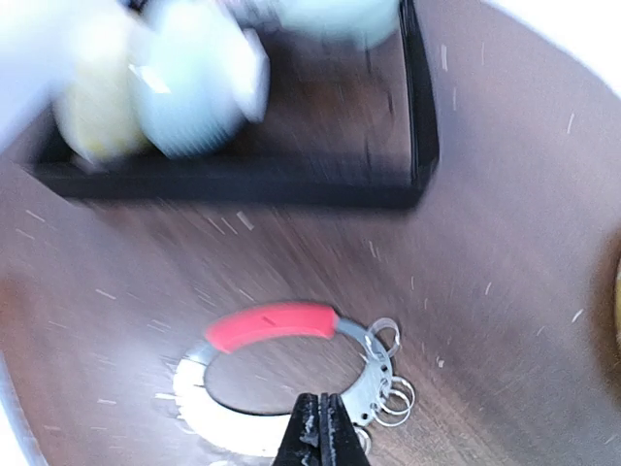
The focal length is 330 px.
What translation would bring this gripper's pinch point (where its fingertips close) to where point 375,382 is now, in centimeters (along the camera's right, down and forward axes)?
(3.5, 3.7, 9.0)

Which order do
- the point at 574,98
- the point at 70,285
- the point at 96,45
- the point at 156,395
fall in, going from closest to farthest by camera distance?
the point at 96,45
the point at 156,395
the point at 70,285
the point at 574,98

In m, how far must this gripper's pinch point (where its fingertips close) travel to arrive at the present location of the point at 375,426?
0.110

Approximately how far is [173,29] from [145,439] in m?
0.262

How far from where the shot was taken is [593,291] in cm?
18.5

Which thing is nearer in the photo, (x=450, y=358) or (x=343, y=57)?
(x=450, y=358)

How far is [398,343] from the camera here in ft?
0.624

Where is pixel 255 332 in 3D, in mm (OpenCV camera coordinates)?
(-37, 64, 199)

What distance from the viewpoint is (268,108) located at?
10.30 inches

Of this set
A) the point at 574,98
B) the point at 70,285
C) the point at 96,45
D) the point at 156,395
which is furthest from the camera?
the point at 574,98

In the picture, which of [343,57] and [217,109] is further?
[343,57]

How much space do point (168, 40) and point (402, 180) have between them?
0.148 meters

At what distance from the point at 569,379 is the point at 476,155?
18.2cm

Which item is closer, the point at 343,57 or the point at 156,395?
the point at 156,395

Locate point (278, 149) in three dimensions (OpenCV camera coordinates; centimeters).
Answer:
(-2.7, -6.2, 24.6)

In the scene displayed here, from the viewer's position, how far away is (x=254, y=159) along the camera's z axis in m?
0.245

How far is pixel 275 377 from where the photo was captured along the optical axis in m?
0.189

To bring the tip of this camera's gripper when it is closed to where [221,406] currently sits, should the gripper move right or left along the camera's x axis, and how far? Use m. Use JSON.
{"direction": "left", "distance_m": 0.061}

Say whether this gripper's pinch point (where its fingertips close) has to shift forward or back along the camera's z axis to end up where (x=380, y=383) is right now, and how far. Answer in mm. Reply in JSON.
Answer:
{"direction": "forward", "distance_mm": 90}

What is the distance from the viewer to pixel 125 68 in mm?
166

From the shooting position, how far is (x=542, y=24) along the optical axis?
0.940 ft

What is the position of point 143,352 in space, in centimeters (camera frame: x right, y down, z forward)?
(-12.1, 8.6, 20.0)

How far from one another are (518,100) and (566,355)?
0.221 metres

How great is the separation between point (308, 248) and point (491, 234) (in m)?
0.128

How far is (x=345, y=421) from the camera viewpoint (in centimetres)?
7.3

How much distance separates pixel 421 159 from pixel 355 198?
0.166 ft

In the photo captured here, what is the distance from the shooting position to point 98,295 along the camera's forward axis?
21.7 centimetres
